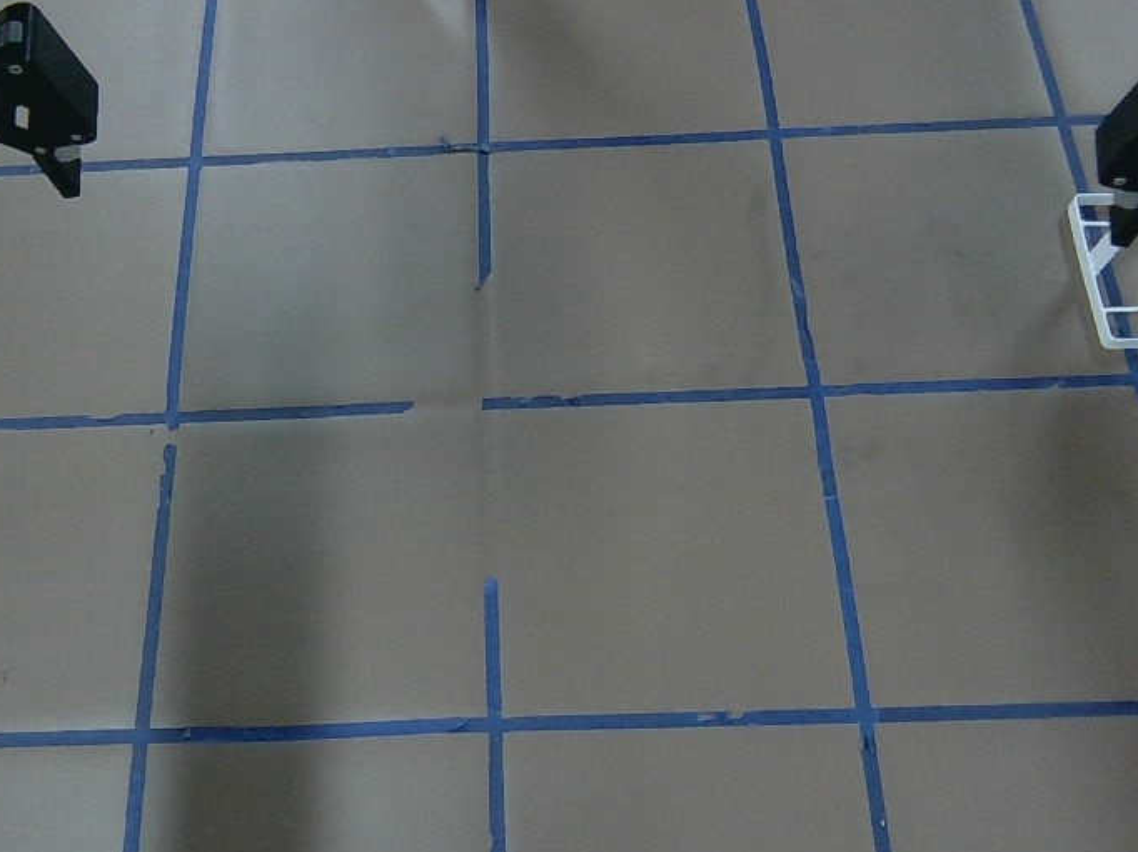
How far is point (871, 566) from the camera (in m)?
0.819
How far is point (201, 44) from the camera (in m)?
1.044
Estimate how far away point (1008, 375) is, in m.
0.868
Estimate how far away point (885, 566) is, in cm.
81.8
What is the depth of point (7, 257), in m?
0.960
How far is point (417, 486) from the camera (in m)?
0.860
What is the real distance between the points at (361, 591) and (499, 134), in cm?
41.1
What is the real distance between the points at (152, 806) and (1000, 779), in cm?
55.4
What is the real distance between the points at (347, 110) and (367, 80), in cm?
4.0
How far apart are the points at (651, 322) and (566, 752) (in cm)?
33.3
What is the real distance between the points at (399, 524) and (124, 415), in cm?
23.5
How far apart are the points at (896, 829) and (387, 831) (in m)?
0.327
